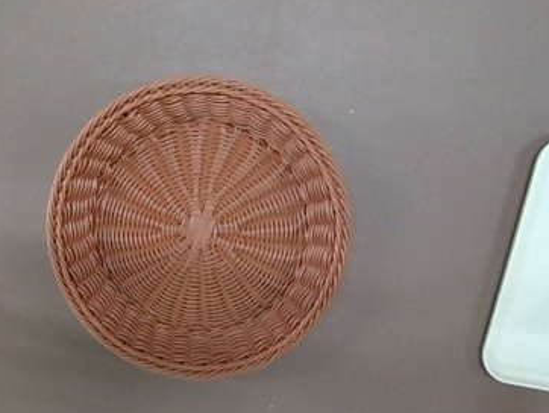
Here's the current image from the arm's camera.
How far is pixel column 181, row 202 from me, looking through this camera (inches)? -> 23.7 in from the camera.
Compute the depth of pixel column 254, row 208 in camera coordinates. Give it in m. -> 0.605 m, roughly.
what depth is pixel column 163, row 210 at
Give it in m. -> That's 0.601 m.
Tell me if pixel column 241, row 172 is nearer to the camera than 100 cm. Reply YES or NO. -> YES
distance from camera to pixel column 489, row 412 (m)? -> It's roughly 0.654 m from the lens.
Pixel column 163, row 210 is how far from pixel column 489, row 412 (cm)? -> It comes to 41.7 cm.
